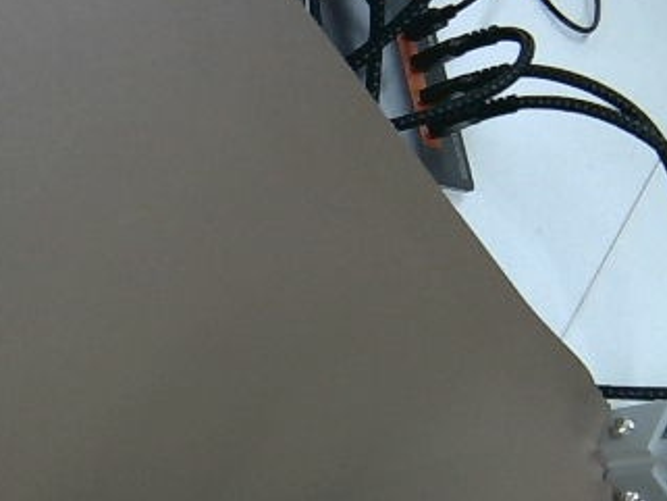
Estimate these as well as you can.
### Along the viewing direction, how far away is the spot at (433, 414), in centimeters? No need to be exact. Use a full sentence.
From the lens, the spot at (433, 414) is about 32 centimeters away.

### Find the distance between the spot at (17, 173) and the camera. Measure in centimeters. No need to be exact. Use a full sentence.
In camera coordinates, the spot at (17, 173) has a depth of 24 centimeters.

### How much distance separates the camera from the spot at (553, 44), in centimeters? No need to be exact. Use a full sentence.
The camera sees the spot at (553, 44) at a depth of 56 centimeters.

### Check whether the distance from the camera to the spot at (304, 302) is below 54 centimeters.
yes

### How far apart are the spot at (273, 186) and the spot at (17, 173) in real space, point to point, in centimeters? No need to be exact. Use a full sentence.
The spot at (17, 173) lies at a distance from the spot at (273, 186) of about 8 centimeters.

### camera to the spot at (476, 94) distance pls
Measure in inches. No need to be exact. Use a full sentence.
The distance between the lens and the spot at (476, 94) is 16 inches.

